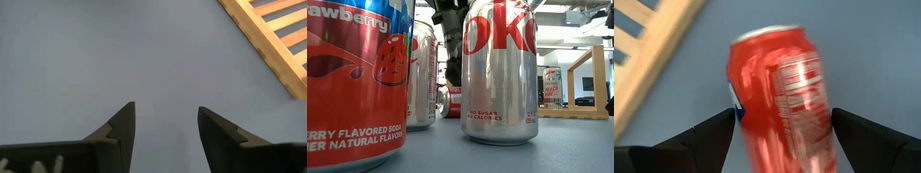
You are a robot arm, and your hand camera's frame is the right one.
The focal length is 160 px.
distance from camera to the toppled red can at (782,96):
3.2 inches
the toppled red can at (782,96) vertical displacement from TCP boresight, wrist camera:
0.9 inches up
